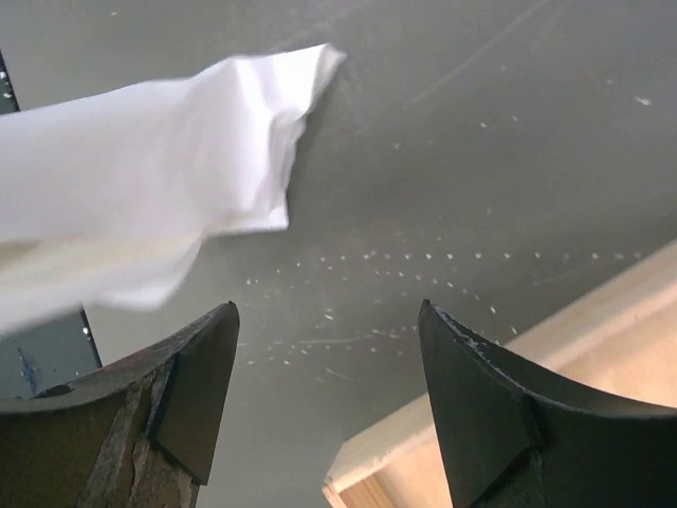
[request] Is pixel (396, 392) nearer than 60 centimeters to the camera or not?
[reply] yes
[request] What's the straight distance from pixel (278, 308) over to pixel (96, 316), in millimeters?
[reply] 143 millimeters
